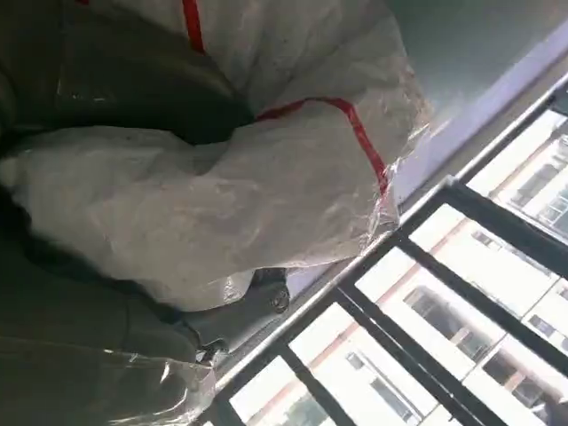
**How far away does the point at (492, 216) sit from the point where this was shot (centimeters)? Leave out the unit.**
279.4

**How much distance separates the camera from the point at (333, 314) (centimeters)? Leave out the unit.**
266.4

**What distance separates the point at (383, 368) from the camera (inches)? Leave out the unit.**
95.2

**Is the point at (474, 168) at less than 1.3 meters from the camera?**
No.

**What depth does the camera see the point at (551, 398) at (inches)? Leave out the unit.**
84.8

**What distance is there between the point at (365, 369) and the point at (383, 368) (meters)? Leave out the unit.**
0.113

